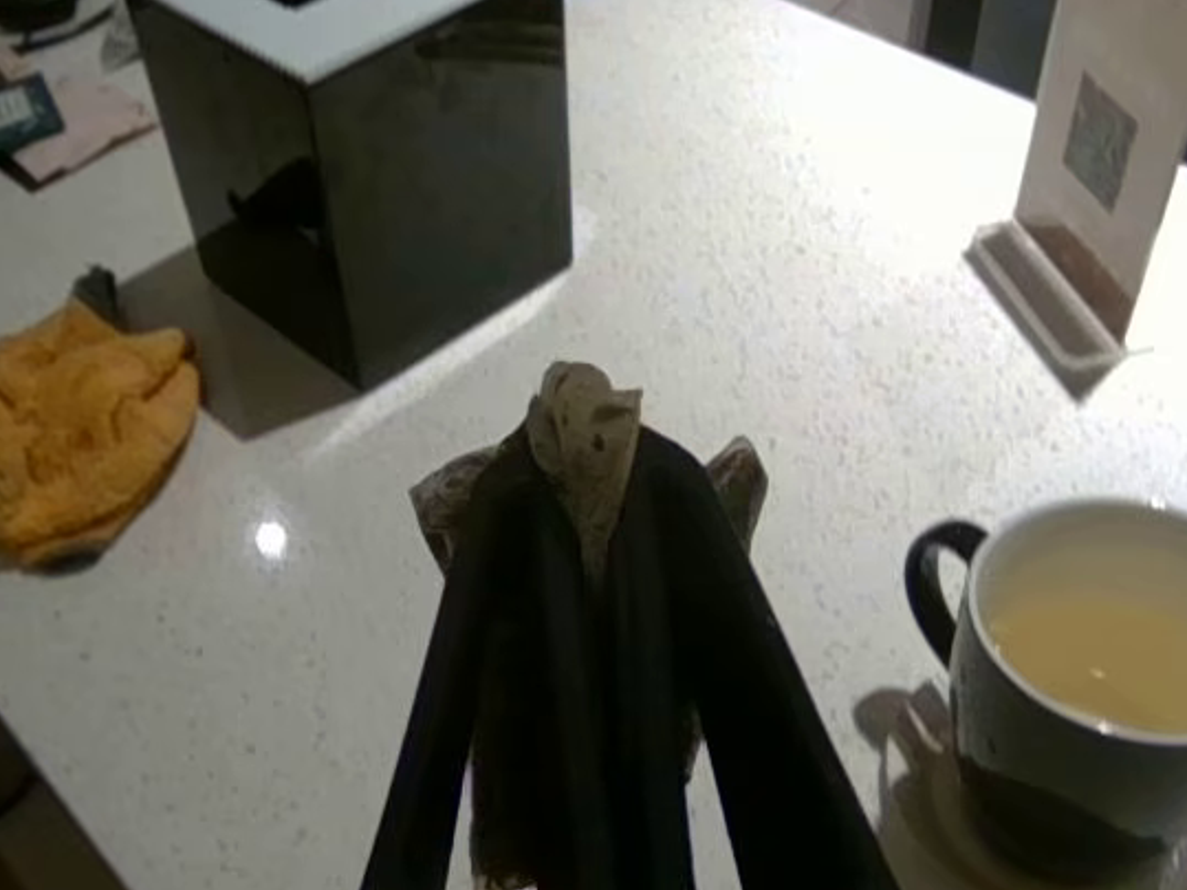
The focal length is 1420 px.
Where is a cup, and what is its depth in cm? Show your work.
Pixel: (1128, 646)
Edge pixels: (1077, 501), (1175, 844)
Apparent span = √((1175 - 1077)² + (844 - 501)²) = 357 px
True span ≈ 10.4 cm
Depth = focal length · true span / apparent span = 1420 · 10.4 / 357 = 41.4 cm
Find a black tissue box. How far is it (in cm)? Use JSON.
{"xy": [353, 29], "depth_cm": 57.2}
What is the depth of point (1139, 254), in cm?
57.9
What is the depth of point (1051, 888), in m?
0.435
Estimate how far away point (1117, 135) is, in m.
0.575
